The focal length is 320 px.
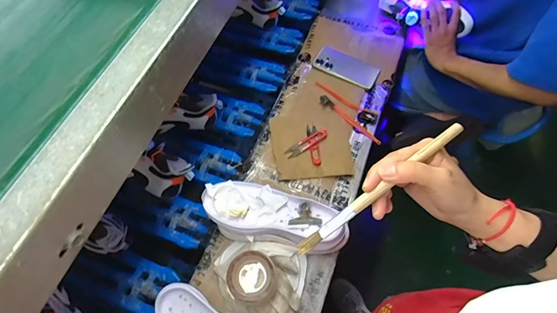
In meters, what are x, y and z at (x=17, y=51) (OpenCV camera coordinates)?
(-0.277, -0.111, 0.341)

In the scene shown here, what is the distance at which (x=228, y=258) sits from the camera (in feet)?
1.938

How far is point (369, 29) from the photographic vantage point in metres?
0.882

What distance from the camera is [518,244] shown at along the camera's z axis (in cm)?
32.5

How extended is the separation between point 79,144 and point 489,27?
3.011 ft

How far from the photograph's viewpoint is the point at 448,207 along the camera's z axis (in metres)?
0.310

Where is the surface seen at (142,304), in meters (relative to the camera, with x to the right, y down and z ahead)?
(-0.254, 0.277, 0.602)

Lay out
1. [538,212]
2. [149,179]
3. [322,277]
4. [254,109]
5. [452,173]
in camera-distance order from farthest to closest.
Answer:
[254,109], [149,179], [322,277], [538,212], [452,173]

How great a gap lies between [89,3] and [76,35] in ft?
0.173

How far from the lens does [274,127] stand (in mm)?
725

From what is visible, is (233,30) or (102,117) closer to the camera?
(102,117)

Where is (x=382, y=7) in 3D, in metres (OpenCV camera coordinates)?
(0.281, -0.400, 0.867)

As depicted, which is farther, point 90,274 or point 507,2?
point 507,2

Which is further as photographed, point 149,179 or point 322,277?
point 149,179

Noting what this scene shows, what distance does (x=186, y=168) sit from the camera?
667 mm

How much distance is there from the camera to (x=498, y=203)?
0.328 metres

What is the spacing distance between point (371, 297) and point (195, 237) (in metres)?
0.912

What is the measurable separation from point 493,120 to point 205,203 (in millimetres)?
759

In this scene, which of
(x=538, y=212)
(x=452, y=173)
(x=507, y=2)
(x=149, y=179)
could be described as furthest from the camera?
(x=507, y=2)

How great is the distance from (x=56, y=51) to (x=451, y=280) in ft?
4.380

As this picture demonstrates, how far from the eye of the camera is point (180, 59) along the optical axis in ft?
1.241

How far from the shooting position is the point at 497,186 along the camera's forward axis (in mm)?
1127

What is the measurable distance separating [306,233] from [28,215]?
1.335ft
